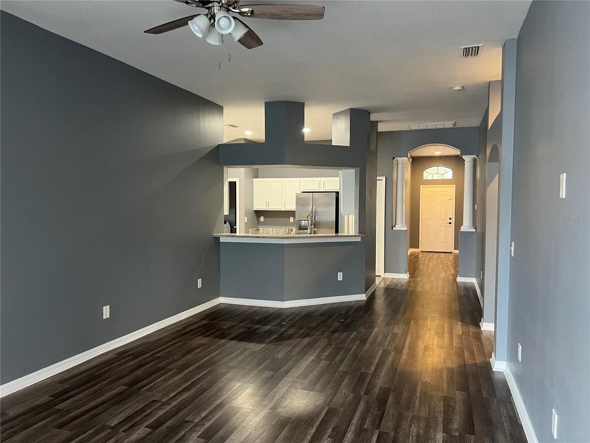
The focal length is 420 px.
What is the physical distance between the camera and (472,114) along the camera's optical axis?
20.6 feet

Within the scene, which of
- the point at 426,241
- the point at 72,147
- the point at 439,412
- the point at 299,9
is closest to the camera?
the point at 299,9

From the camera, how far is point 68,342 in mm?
3564

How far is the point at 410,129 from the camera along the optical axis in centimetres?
757

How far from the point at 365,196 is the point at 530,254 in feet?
12.2

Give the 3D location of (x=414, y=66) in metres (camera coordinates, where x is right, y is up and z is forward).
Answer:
(1.18, 1.53, 4.15)

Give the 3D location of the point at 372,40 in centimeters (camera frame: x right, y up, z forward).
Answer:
(65, 151, 349)

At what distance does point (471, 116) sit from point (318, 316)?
3.90m

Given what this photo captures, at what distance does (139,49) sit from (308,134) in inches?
187

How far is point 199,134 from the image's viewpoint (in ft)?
17.7

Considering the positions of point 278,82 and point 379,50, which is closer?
point 379,50

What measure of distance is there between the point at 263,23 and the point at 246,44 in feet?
1.80

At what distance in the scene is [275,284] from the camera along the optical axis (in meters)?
5.71

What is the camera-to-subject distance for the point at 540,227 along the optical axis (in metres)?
2.37

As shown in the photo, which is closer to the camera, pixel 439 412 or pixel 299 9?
pixel 299 9

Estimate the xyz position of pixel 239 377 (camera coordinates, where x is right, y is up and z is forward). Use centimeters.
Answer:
(-45, -126, 339)

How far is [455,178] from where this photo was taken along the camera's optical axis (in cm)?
1195

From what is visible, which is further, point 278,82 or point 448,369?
point 278,82

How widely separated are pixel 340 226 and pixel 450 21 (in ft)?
15.2

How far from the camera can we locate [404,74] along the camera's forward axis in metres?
4.41

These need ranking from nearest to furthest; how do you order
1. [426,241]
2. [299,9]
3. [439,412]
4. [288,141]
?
1. [299,9]
2. [439,412]
3. [288,141]
4. [426,241]

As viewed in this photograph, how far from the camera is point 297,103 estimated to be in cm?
571

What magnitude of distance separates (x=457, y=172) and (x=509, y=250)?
359 inches
